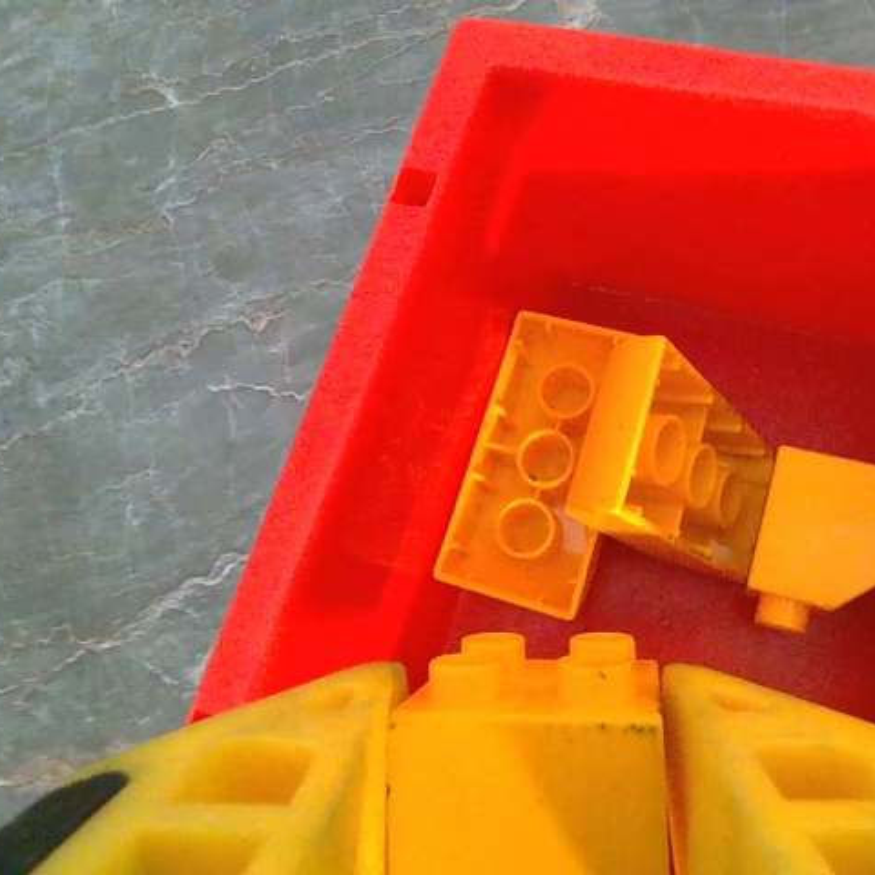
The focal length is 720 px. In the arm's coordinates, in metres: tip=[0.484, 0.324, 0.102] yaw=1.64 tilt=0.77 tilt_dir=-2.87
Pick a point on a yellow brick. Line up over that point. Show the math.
Yellow brick: pixel (525, 731)
Spot straight below the gripper: (539, 699)
Gap right in the image: about 0.001 m
Gap up in the image: about -0.003 m
Image right, in the arm's axes = (cos(yaw), sin(yaw)) = (cos(1.64), sin(1.64)) = (-0.069, 0.998)
Image up, in the arm's axes = (-sin(yaw), cos(yaw)) = (-0.998, -0.069)
Move = gap right * image right + gap up * image up = 0.001 * (-0.069, 0.998) + (-0.003) * (-0.998, -0.069) = (0.003, 0.001) m
Goal = tip + move = (0.484, 0.324) + (0.003, 0.001) = (0.487, 0.325) m
Length of the move = sqrt(0.003^2 + 0.001^2) = 0.003 m
Lined up to begin with (within 0.02 m)? 0.003 < 0.02, so yes
